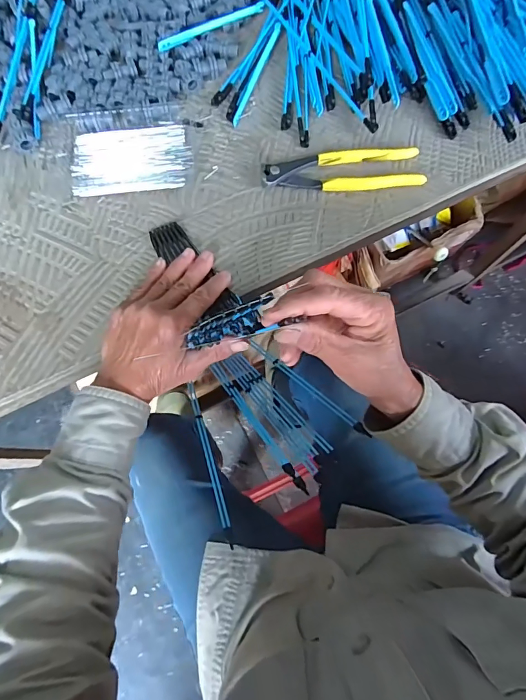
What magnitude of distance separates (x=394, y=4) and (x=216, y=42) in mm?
206

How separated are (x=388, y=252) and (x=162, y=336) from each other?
848mm

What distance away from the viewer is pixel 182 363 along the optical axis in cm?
33.4

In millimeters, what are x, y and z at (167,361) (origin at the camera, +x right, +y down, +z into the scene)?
(-80, 9, 330)

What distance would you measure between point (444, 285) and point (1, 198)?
1.011 meters

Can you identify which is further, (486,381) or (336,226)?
(486,381)

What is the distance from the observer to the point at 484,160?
429 millimetres

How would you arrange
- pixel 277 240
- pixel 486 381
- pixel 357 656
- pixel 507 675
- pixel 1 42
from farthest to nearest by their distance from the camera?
pixel 486 381 → pixel 1 42 → pixel 277 240 → pixel 357 656 → pixel 507 675

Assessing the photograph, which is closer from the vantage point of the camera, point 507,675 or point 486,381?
point 507,675

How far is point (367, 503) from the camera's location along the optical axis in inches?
19.45

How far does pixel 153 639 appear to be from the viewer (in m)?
0.963

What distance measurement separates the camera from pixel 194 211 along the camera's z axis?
15.93 inches

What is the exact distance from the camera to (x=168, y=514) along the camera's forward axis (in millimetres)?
511

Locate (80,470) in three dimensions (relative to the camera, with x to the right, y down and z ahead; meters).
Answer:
(-0.135, 0.088, 0.297)

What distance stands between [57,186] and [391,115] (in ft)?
1.231

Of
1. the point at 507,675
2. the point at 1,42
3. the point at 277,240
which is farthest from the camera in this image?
the point at 1,42

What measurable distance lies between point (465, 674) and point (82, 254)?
0.415m

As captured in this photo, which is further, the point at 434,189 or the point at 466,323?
the point at 466,323

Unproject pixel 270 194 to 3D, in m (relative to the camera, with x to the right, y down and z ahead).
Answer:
(0.007, -0.164, 0.414)

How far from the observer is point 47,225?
39.4cm

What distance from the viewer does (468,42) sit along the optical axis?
415 millimetres

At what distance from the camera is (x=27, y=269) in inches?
14.99

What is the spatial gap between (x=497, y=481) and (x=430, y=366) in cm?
88.4
